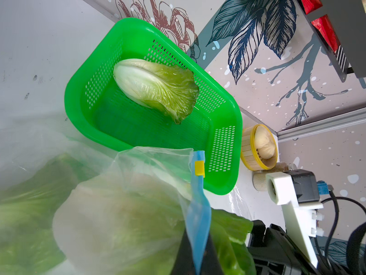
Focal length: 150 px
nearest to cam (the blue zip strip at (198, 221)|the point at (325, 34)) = blue zip strip at (198, 221)
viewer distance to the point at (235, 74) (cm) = 55.1
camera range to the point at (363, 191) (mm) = 508
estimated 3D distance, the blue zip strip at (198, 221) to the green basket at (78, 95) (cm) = 24.2
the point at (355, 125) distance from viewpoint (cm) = 57.4
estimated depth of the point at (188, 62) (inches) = 15.0
